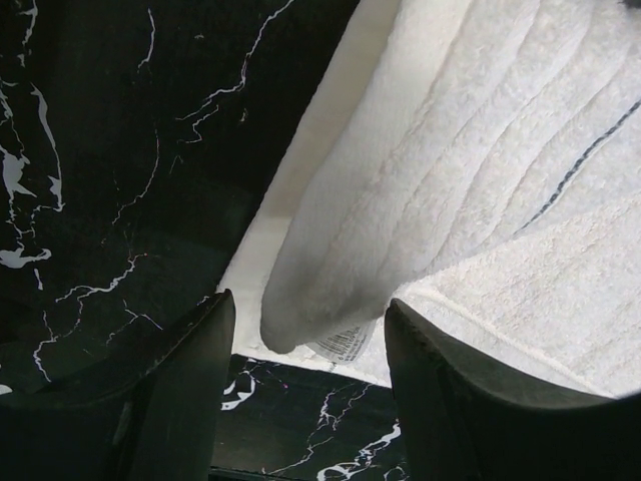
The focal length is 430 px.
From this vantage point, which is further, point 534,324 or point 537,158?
point 534,324

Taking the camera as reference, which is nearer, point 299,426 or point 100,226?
point 100,226

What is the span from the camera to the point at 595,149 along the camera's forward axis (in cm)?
14.1

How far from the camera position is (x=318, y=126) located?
0.135 m

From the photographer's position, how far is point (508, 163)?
0.140 m

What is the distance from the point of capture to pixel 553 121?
0.439 ft

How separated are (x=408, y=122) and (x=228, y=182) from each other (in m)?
0.061

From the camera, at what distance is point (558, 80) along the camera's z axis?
0.414 feet

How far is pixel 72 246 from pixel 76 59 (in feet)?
0.228

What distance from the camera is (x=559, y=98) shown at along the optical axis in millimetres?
130

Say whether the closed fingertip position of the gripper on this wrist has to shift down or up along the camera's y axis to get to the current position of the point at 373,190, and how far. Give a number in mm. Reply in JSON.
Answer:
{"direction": "up", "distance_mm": 36}

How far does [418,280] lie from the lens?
170 millimetres

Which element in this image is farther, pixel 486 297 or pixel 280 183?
pixel 486 297

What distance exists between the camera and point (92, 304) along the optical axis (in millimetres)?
177

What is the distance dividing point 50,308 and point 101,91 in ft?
0.333

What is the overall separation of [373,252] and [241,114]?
6.3 centimetres

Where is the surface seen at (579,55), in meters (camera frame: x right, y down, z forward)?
(0.073, -0.052, 0.122)

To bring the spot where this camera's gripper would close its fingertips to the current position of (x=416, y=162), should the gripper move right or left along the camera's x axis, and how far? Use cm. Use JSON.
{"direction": "right", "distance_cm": 3.5}

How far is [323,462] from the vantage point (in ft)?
0.946

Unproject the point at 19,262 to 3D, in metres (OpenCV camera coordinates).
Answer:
(-0.113, 0.008, 0.160)

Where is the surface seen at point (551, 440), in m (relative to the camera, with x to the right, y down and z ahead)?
(0.026, 0.022, 0.048)

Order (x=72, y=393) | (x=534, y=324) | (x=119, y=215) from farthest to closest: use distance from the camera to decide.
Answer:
(x=534, y=324), (x=119, y=215), (x=72, y=393)

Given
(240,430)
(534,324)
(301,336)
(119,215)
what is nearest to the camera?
(119,215)

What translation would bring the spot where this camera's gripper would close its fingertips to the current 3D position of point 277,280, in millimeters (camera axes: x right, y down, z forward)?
(-12, -5, 16)

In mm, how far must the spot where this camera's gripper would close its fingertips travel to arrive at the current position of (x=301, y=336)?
28

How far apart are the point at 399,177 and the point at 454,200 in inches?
0.85

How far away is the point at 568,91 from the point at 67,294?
0.192 m
